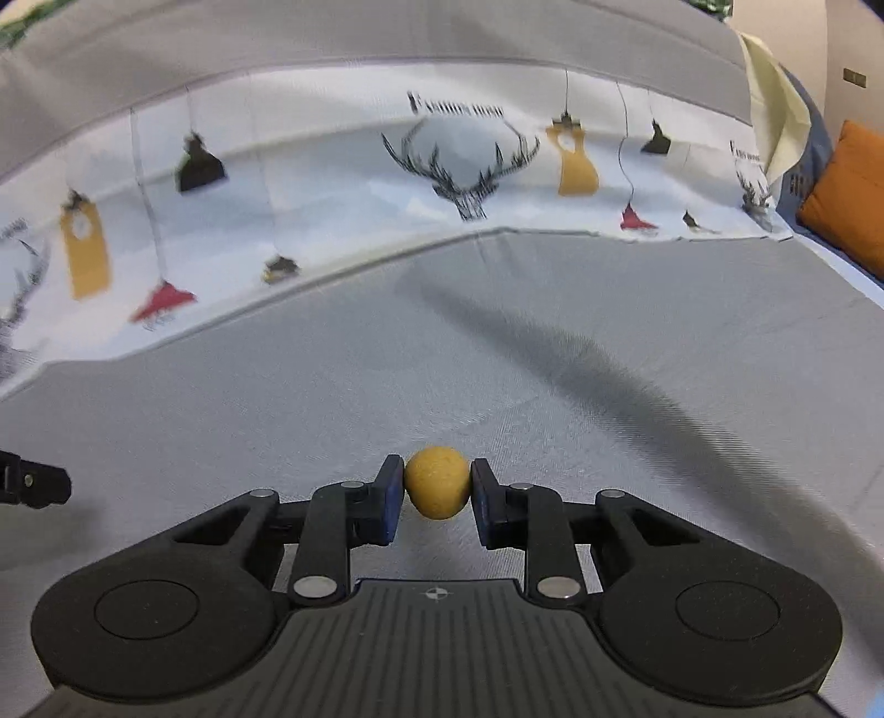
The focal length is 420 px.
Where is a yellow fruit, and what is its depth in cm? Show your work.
Location: (437, 482)
Endpoints: (405, 482), (469, 482)
Size in pixels = 469 - 405 = 64 px
Physical size ≈ 2.0 cm
Depth = focal length × physical size / size in pixels = 420 × 2.0 / 64 = 13.1 cm
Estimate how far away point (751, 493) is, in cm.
17.3
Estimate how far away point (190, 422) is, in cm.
24.0
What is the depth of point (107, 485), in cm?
19.5
